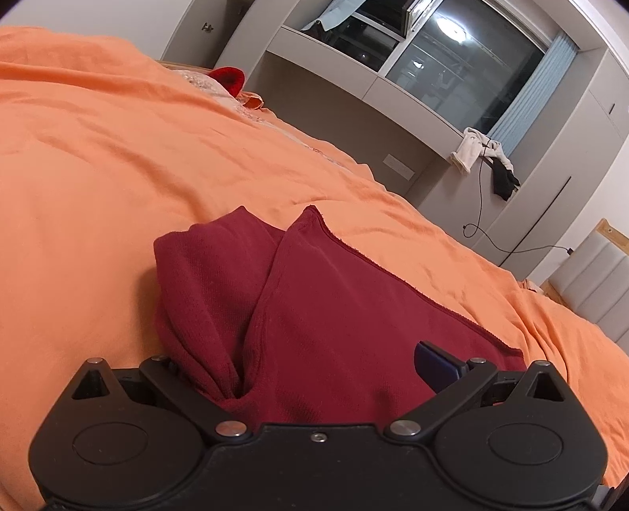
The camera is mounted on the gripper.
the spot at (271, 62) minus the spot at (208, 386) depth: 1667 mm
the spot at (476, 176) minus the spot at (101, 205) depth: 1515 mm
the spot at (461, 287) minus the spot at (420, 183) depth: -1597 mm
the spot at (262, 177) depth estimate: 412 mm
